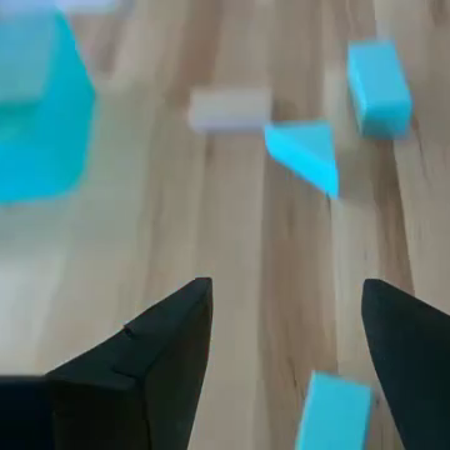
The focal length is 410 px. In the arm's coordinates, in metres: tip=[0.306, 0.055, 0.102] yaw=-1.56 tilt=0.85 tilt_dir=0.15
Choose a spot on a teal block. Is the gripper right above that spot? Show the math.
Teal block: pixel (334, 410)
Spot straight below the gripper: (312, 370)
Error right in the picture ≈ 0.010 m
Error up in the picture ≈ -0.020 m
Picture right, in the arm's axes = (cos(yaw), sin(yaw)) = (cos(-1.56), sin(-1.56)) = (0.011, -1.000)
Picture up, in the arm's axes = (-sin(yaw), cos(yaw)) = (1.000, 0.011)
Move = error right * picture right + error up * picture up = 0.010 * (0.011, -1.000) + (-0.020) * (1.000, 0.011) = (-0.020, -0.010) m
New position = tip + move = (0.306, 0.055) + (-0.020, -0.010) = (0.286, 0.045) m
Length of the move = sqrt((-0.020)^2 + (-0.010)^2) = 0.022 m
Lined up (within 0.02 m)? 0.022 >= 0.02, so no
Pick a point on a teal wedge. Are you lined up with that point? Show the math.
Teal wedge: pixel (308, 153)
Spot straight below the gripper: (312, 370)
Error right in the picture ≈ 0.005 m
Error up in the picture ≈ 0.121 m
Picture right, in the arm's axes = (cos(yaw), sin(yaw)) = (cos(-1.56), sin(-1.56)) = (0.011, -1.000)
Picture up, in the arm's axes = (-sin(yaw), cos(yaw)) = (1.000, 0.011)
Move = error right * picture right + error up * picture up = 0.005 * (0.011, -1.000) + 0.121 * (1.000, 0.011) = (0.121, -0.004) m
New position = tip + move = (0.306, 0.055) + (0.121, -0.004) = (0.427, 0.051) m
Length of the move = sqrt(0.121^2 + (-0.004)^2) = 0.121 m
Lined up (within 0.02 m)? 0.121 >= 0.02, so no
